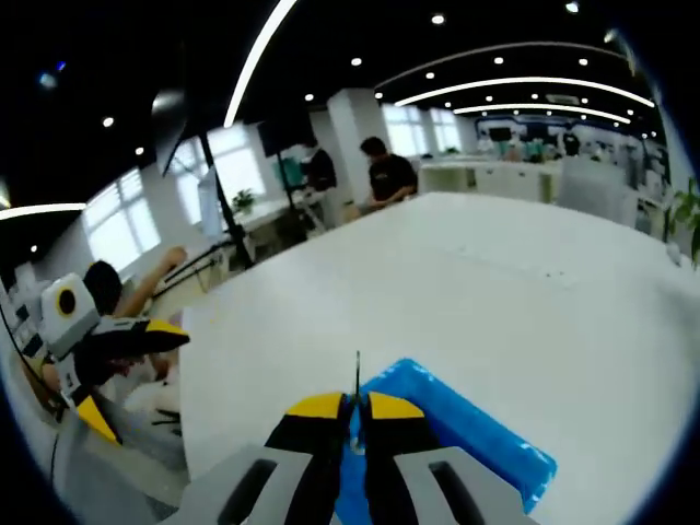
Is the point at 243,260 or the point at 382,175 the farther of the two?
the point at 382,175

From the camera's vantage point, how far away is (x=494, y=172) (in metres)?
1.880

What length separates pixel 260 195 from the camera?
3.514m

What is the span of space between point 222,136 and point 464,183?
13.014 feet

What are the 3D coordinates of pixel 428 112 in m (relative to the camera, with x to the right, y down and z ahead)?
(1.792, -4.019, 4.268)

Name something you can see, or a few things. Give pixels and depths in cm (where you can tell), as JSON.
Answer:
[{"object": "container", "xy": [481, 443], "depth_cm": 12.5}, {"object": "tweezers", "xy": [358, 377]}]

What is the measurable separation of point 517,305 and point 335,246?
50.2 cm

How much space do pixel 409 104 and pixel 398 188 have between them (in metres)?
4.046

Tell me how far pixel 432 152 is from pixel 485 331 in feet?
18.535

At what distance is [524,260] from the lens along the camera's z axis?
0.364m

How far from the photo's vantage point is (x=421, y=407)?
0.191m

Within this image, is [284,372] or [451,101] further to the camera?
[451,101]

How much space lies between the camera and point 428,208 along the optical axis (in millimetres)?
817

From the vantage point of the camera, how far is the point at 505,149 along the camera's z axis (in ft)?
11.215

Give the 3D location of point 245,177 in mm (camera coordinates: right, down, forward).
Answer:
(-1785, -1701, 3289)

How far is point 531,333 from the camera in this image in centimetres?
22.6

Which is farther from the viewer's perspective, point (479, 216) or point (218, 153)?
point (218, 153)

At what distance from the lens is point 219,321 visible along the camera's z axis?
17.24 inches
